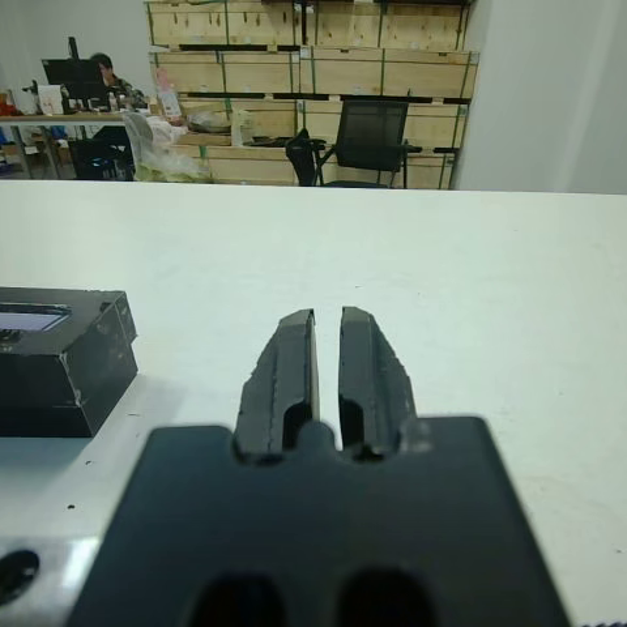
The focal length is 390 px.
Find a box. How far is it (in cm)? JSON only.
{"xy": [13, 371], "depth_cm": 14.8}
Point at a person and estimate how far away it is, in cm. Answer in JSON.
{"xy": [102, 71], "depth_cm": 353.7}
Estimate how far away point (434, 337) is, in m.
0.25
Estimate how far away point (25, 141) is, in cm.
383.9
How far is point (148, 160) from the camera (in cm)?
243.7
